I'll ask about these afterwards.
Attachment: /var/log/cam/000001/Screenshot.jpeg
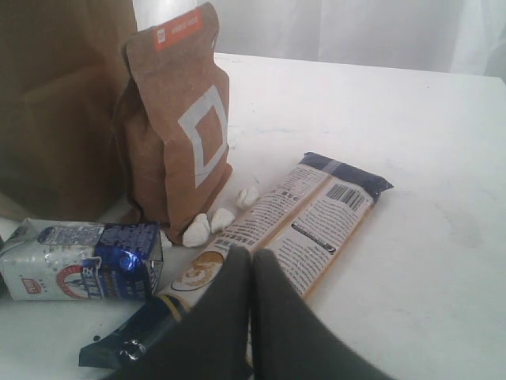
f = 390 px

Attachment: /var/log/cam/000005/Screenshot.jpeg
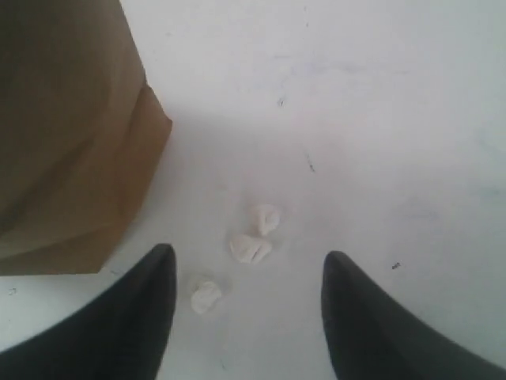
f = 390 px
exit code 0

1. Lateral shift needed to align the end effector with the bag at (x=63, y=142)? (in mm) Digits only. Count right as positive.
-91
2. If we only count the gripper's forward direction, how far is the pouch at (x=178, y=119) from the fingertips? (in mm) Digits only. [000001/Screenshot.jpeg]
192
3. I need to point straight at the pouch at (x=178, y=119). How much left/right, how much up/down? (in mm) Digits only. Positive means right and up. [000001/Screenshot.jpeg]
[-53, +7]
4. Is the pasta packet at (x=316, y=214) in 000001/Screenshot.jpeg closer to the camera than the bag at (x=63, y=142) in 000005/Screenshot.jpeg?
No
